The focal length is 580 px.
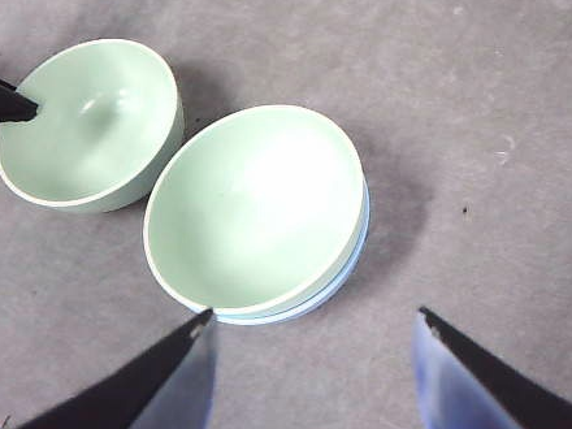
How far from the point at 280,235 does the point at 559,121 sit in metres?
0.202

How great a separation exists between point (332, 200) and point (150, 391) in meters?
0.297

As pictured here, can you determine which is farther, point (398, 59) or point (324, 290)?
point (398, 59)

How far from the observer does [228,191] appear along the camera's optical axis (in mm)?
407

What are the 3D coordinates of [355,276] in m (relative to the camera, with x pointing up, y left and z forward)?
(-0.040, -0.045, 0.379)

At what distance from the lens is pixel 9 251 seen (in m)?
0.453

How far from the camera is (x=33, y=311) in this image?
1.400 ft

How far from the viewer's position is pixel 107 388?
94 mm

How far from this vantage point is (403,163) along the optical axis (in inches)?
15.82

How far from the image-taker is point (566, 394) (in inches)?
12.54

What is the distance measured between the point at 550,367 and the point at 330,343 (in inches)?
5.02

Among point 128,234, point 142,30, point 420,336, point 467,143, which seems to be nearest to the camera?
point 420,336

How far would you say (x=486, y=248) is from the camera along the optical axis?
0.362 meters

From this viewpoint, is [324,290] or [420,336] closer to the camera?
[420,336]

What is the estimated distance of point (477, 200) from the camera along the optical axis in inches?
14.78

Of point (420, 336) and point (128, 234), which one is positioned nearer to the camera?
point (420, 336)

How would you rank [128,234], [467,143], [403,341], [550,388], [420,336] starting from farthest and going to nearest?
[128,234] > [467,143] > [403,341] > [550,388] > [420,336]

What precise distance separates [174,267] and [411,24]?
25.9cm

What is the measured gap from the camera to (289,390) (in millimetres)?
360

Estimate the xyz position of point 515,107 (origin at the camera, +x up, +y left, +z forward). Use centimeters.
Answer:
(7.4, -15.7, 39.5)

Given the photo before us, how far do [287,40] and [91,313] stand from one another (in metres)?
0.256

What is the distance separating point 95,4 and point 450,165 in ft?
1.178

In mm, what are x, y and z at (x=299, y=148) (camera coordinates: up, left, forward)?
(44, -9, 389)
